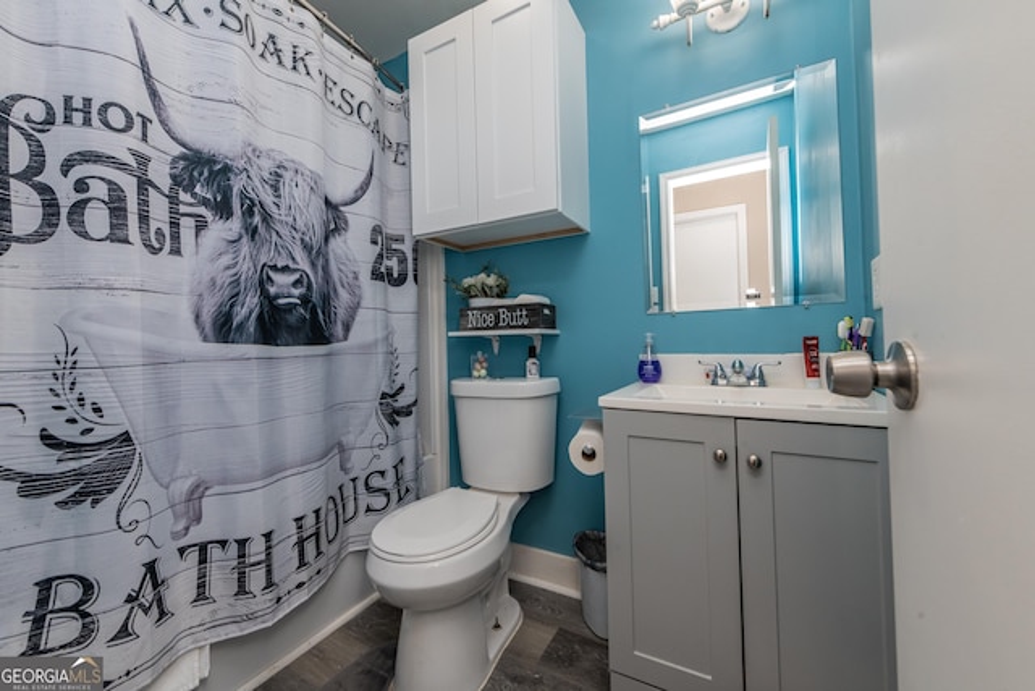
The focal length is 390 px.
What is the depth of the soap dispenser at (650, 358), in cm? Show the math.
Endpoints: (649, 332), (649, 384)
True size: about 17.7 cm
Size in pixels = 384 - 332 = 52 px
Distance = focal length * true size / size in pixels = 390 * 17.7 / 52 = 132.8 cm
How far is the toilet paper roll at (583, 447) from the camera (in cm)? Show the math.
Endpoints: (588, 419), (587, 476)
True size: about 18.1 cm
Size in pixels = sqrt((588 - 587)^2 + (476 - 419)^2) = 57 px
Distance = focal length * true size / size in pixels = 390 * 18.1 / 57 = 123.8 cm
